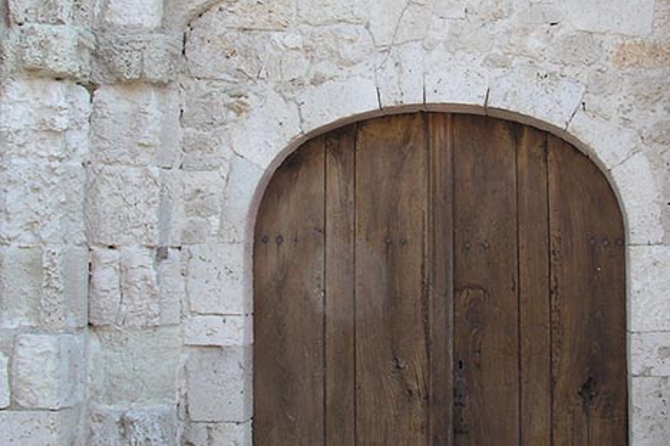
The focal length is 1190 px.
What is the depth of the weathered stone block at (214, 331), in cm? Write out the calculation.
Edge pixels: (184, 330), (252, 331)
True size ≈ 30.2 cm
Size in the image = √((252 - 184)² + (331 - 330)²) = 68 px
Distance = focal length · true size / size in the image = 1190 · 30.2 / 68 = 528.5 cm
